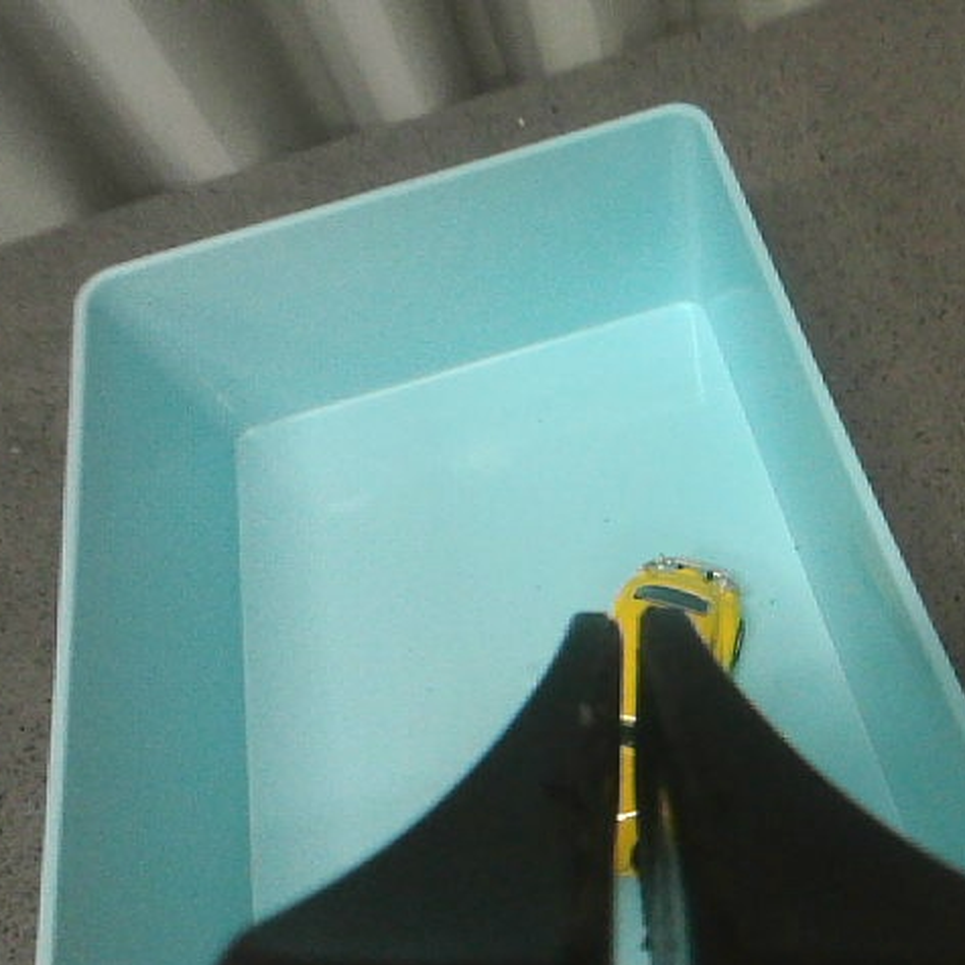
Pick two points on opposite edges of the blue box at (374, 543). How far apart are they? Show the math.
Real size ≈ 23.3 cm
Edges: (64, 565), (877, 509)
Apparent size = √((877 − 64)² + (565 − 509)²) = 815 px
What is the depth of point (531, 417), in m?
0.415
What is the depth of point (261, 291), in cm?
37.8
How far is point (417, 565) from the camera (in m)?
0.388
